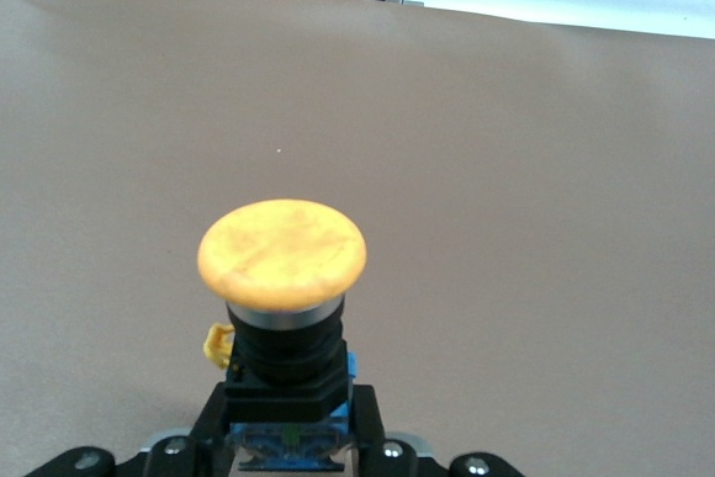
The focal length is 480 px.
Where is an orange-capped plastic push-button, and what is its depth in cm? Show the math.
Location: (275, 255)
Edges: (197, 255), (365, 255)
Span in pixels = 365 − 197 = 168 px
True span ≈ 3.7 cm
Depth = focal length × true span / span in pixels = 480 × 3.7 / 168 = 10.6 cm
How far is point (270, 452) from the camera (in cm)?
13.3
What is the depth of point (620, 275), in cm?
24.4
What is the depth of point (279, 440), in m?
0.131
